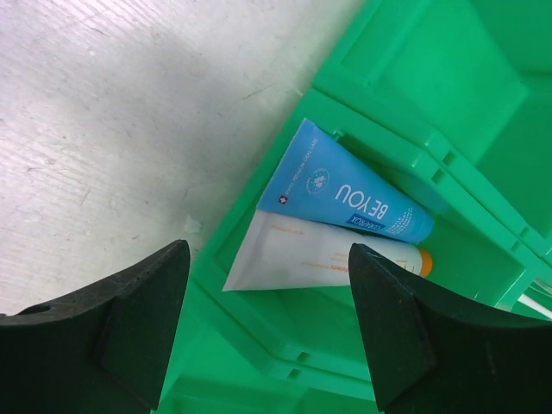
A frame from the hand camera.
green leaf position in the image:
can't see any green leaf
pixel of the blue tube:
(x=345, y=193)
pixel of the white tube:
(x=302, y=259)
closer to camera (pixel (x=504, y=289) vs pixel (x=115, y=113)):
pixel (x=115, y=113)
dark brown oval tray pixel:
dark brown oval tray not found
